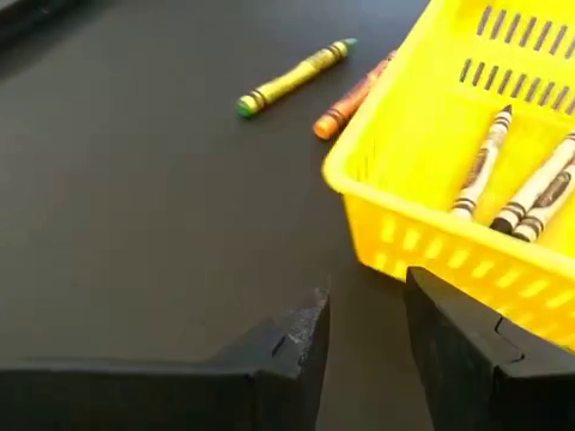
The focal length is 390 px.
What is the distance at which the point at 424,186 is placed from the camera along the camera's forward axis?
0.562 feet

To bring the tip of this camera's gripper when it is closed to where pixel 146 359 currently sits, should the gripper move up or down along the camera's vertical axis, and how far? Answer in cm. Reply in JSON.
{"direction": "down", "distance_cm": 2.8}

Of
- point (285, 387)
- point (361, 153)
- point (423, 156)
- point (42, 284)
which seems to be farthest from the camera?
point (423, 156)

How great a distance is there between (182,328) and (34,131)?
5.34 inches

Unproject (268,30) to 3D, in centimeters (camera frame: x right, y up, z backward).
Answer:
(-1.2, 12.1, -25.7)

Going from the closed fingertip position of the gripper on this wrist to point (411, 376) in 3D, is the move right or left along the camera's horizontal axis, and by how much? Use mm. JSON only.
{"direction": "right", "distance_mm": 21}

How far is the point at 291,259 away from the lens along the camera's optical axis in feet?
0.507

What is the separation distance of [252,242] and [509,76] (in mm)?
155

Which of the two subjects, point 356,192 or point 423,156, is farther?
point 423,156

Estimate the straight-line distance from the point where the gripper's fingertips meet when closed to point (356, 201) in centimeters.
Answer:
2.4

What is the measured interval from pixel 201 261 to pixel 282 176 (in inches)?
2.11

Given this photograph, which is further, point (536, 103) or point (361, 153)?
point (536, 103)

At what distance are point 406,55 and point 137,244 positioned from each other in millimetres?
125

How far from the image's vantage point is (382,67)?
0.704ft

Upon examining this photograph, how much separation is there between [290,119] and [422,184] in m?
0.077

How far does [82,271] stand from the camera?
0.155 metres

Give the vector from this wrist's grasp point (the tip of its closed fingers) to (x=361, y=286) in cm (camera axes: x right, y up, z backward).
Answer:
(0.8, -0.7, -3.8)

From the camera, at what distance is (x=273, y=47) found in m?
0.245

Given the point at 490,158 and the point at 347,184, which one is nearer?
the point at 347,184

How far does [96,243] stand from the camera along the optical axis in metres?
0.162

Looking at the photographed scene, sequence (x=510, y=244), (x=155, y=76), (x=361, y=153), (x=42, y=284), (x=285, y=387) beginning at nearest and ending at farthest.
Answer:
(x=285, y=387)
(x=510, y=244)
(x=361, y=153)
(x=42, y=284)
(x=155, y=76)

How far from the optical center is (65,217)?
170 mm

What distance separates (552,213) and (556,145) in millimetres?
51

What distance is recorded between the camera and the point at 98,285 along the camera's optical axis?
151 mm

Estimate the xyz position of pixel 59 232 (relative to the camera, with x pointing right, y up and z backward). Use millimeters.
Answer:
(-92, -7, -166)

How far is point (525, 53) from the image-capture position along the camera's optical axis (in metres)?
0.179

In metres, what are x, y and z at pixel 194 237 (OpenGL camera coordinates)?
(-0.037, -0.009, -0.162)
